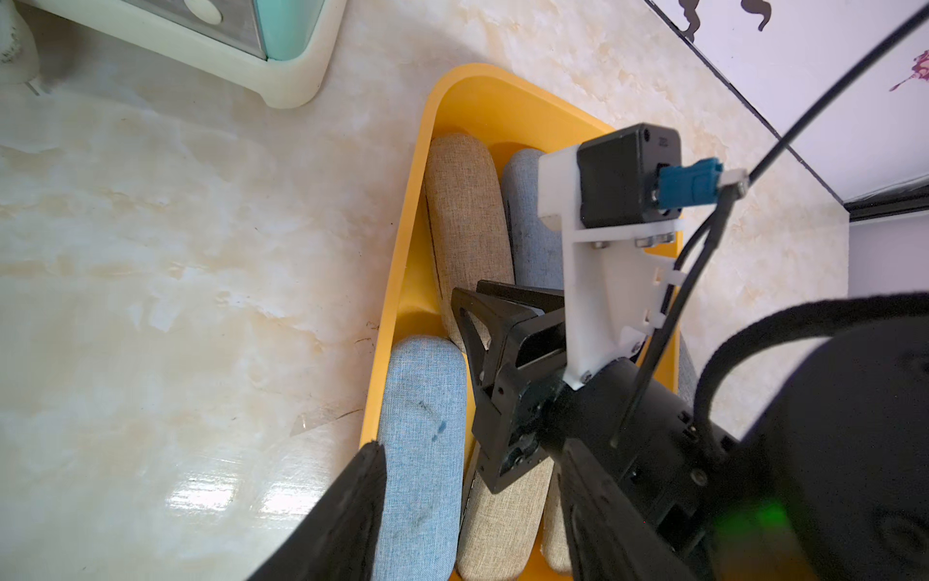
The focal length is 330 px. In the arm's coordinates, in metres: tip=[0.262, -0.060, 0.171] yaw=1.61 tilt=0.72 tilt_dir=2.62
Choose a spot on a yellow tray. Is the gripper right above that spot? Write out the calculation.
Yellow tray: at (482, 101)
Where the gripper would land: (385, 390)
Offset right in the image ≈ 0.056 m
Offset up in the image ≈ 0.182 m
Image right, in the arm's axes = (cos(yaw), sin(yaw)) = (cos(1.61), sin(1.61)) = (-0.039, 0.999)
Image up, in the arm's axes = (-sin(yaw), cos(yaw)) = (-0.999, -0.039)
Move = offset right × image right + offset up × image up = 0.056 × (-0.039, 0.999) + 0.182 × (-0.999, -0.039) = (-0.184, 0.049) m
New position = tip + move = (0.262, -0.060) + (-0.184, 0.049) = (0.078, -0.011) m
Length of the move = √((-0.184)² + 0.049²) = 0.190 m
Lined up (within 0.02 m)? 0.190 ≥ 0.02, so no
